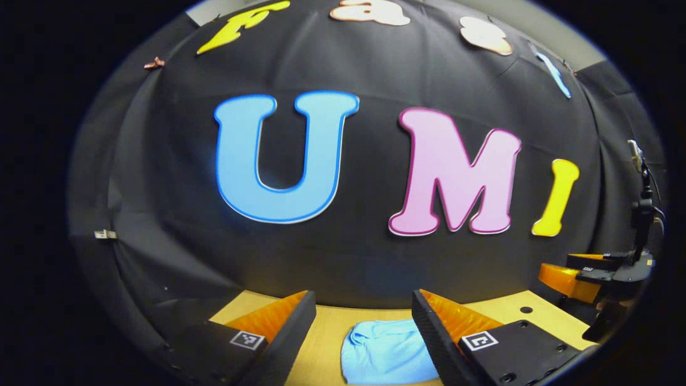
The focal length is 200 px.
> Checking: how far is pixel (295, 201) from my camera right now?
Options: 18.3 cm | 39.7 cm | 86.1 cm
39.7 cm
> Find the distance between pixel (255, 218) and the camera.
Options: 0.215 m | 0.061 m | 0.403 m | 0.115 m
0.403 m
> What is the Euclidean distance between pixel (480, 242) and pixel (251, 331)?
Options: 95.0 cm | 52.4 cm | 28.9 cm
52.4 cm
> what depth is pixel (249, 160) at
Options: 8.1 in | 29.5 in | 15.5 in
15.5 in
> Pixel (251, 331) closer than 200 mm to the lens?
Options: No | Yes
Yes
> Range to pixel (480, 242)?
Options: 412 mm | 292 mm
412 mm
